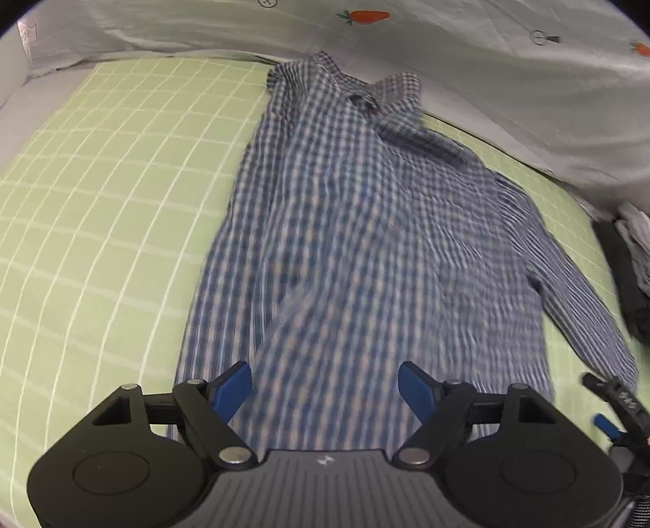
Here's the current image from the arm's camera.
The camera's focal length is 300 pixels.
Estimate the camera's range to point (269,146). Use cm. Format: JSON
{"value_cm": 26.3}
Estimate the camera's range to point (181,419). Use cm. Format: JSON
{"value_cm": 8.0}
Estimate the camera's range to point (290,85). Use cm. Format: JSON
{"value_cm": 31.4}
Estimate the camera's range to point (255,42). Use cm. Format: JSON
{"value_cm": 34.3}
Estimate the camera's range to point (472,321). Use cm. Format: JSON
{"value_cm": 26.2}
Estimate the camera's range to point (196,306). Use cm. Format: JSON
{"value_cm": 20.7}
